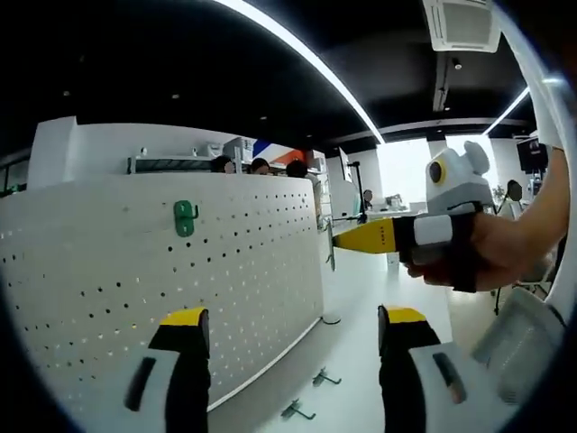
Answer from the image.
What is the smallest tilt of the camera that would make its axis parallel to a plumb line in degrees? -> ~87 degrees.
